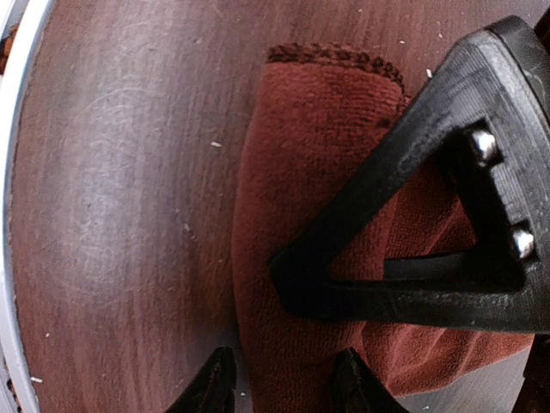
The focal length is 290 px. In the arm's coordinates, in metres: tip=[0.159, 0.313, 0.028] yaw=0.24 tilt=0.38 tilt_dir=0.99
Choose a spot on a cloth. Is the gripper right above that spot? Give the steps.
Cloth: at (329, 102)
Spot straight below the gripper: (284, 361)
Gap right in the picture: about 0.007 m
Gap up in the picture: about 0.081 m
Picture right, in the arm's axes = (cos(yaw), sin(yaw)) = (cos(0.24), sin(0.24)) = (0.971, 0.238)
Picture up, in the arm's axes = (-sin(yaw), cos(yaw)) = (-0.238, 0.971)
Move = gap right * picture right + gap up * picture up = 0.007 * (0.971, 0.238) + 0.081 * (-0.238, 0.971) = (-0.012, 0.080) m
New position = tip + move = (0.159, 0.313) + (-0.012, 0.080) = (0.147, 0.393) m
Distance to move = sqrt((-0.012)^2 + 0.080^2) = 0.081 m
Lined up (within 0.02 m)? 0.081 >= 0.02, so no
